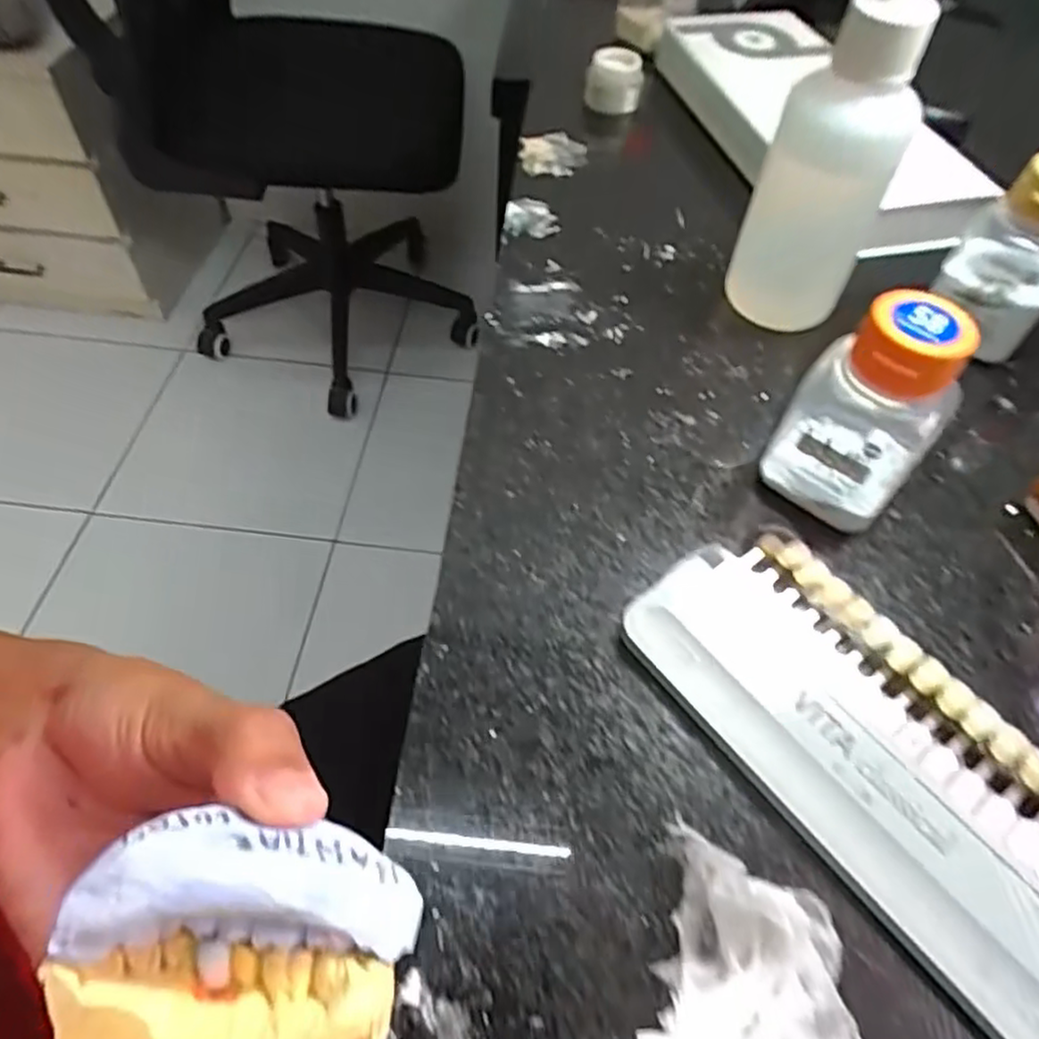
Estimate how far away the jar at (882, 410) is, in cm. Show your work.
Opposite edges: (950, 300), (799, 508)
Physical span ≈ 8.2 cm
Apparent span = √((950 - 799)² + (508 - 300)²) = 257 px
Focal length ≈ 700 px
Depth = focal length × physical span / apparent span = 700 × 8.2 / 257 = 22.3 cm
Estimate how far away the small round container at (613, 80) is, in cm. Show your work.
Opposite edges: (613, 45), (613, 116)
Physical span ≈ 4.2 cm
Apparent span = 116 - 45 = 71 px
Depth = focal length × physical span / apparent span = 700 × 4.2 / 71 = 41.4 cm
